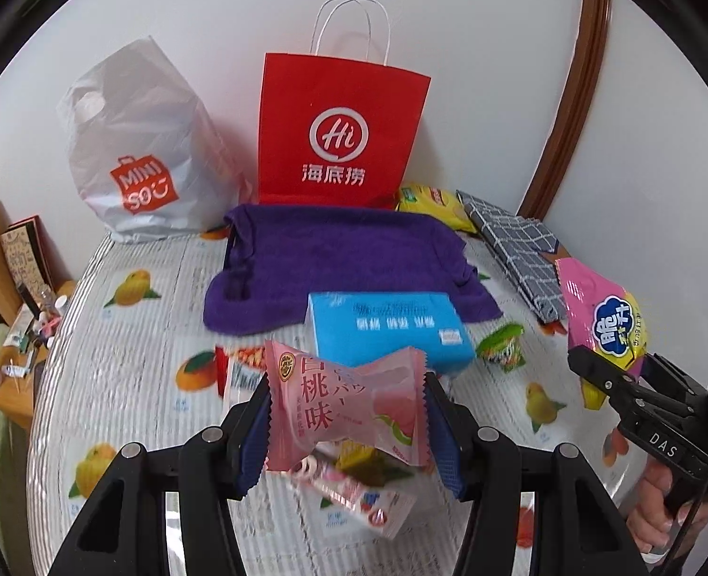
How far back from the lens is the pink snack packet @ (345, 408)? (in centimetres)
Roughly 9.5cm from the viewpoint.

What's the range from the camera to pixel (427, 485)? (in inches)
8.2in or so.

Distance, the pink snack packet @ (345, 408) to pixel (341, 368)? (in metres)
Best guess: 0.016m.

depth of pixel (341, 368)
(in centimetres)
It's 10.6cm away.

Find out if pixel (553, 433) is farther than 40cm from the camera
no

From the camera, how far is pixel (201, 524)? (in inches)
Estimated at 1.5in.

